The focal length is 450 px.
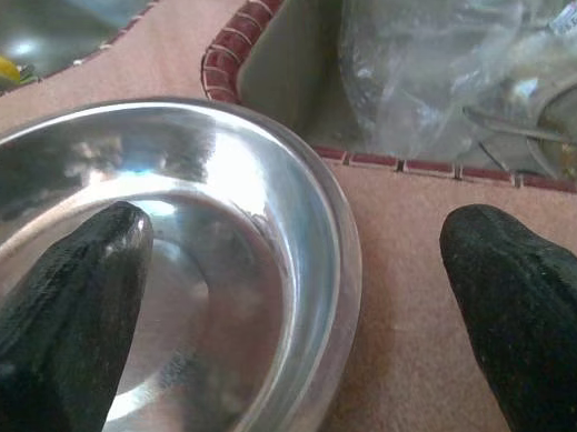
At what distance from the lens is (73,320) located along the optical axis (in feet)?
0.21

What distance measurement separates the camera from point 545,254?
75mm

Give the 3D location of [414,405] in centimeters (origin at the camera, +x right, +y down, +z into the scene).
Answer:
(2.9, 4.5, 10.9)

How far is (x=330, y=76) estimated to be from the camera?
0.39m

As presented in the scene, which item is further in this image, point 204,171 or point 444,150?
point 444,150

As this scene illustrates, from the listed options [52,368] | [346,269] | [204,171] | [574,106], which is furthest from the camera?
[574,106]

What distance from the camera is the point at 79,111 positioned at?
0.15 metres

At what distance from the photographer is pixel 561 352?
6.5 centimetres

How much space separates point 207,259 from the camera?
148 millimetres

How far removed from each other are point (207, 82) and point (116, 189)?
0.08m

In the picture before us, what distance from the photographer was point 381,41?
1.223 feet

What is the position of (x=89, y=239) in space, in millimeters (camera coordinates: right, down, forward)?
(-35, 4, 77)

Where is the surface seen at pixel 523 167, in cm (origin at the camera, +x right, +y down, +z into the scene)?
(17.9, -3.8, 35.0)

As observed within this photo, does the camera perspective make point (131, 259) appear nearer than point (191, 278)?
Yes

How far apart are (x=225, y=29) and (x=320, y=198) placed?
16.7 cm

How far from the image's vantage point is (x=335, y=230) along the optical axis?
118 millimetres

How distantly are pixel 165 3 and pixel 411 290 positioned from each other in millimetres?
253

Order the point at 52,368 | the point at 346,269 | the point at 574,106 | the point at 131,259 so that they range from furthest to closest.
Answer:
1. the point at 574,106
2. the point at 346,269
3. the point at 131,259
4. the point at 52,368

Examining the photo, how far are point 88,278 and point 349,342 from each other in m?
0.06

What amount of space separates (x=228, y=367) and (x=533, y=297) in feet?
0.26

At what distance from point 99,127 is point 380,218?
0.339 ft

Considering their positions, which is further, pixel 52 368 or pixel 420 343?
pixel 420 343

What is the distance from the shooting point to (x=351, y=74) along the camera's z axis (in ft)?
1.27
